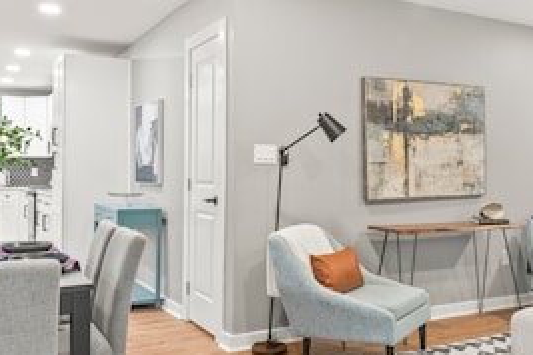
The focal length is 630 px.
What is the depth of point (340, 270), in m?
3.828
